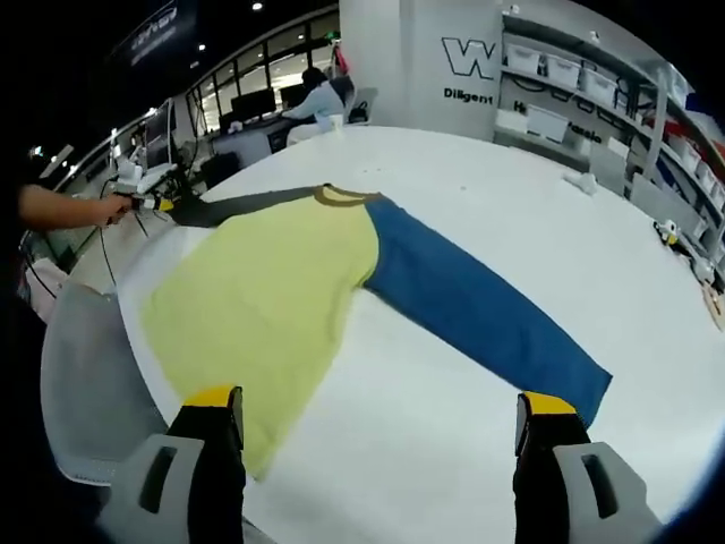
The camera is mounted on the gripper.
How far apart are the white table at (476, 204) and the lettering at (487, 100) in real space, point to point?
~232.6 centimeters

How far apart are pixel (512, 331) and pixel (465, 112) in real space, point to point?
~260.4 centimeters

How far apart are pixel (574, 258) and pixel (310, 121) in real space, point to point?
~228.7 centimeters

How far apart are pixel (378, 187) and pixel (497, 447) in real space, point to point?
~46.4 centimeters

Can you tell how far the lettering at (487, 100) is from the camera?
~168.9 centimeters

